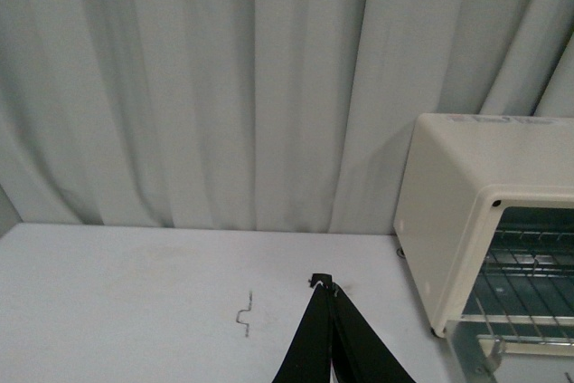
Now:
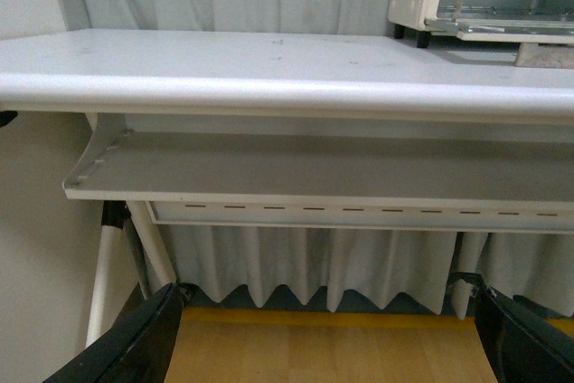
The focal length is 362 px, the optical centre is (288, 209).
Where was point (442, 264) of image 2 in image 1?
hidden
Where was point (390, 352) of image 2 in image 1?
hidden
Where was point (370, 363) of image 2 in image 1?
hidden
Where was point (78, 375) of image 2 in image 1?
on the gripper
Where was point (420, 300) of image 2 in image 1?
hidden
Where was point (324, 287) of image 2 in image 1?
hidden
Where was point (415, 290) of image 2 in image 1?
hidden
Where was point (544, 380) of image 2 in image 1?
on the gripper
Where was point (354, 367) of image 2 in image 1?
out of view
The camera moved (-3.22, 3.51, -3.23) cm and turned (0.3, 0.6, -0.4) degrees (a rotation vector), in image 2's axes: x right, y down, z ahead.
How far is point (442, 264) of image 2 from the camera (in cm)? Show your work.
Same point in image 1: hidden, so can't triangulate
Depth: about 87.9 cm
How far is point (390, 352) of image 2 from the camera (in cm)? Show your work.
Same point in image 1: hidden, so can't triangulate
Depth: about 86.9 cm
